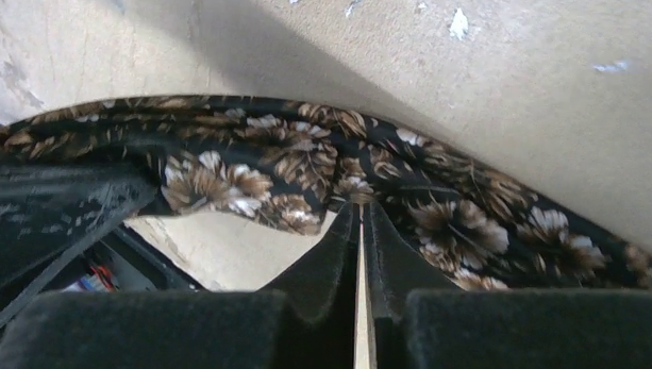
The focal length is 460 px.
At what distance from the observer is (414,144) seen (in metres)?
0.14

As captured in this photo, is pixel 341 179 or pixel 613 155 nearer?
pixel 613 155

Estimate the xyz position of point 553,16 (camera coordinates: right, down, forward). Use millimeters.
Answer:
(51, -38, 98)

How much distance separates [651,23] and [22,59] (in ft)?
1.04

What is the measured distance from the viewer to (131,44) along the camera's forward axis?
20.6cm

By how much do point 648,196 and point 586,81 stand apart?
0.108 ft

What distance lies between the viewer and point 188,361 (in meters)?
0.03

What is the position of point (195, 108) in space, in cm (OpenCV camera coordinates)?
(-3.7, -2.2, 13.5)

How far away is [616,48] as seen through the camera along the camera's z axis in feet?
0.31

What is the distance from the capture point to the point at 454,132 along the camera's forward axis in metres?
0.13

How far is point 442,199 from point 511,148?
2.4 centimetres

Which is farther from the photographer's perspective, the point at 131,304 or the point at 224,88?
the point at 224,88

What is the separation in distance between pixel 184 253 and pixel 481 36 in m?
0.24

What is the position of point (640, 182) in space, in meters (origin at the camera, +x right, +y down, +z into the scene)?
(0.076, 0.000, 0.105)

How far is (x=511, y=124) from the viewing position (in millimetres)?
118

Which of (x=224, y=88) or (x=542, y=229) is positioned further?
(x=224, y=88)

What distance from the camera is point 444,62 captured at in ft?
0.40

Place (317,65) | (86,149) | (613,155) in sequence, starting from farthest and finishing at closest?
(317,65), (86,149), (613,155)

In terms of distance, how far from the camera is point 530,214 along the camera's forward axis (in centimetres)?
12.3

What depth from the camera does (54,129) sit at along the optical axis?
12.5 cm

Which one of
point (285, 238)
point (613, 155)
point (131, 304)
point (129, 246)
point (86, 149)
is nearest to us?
point (131, 304)

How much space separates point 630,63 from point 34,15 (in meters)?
0.27

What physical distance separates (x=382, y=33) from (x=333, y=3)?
17 mm
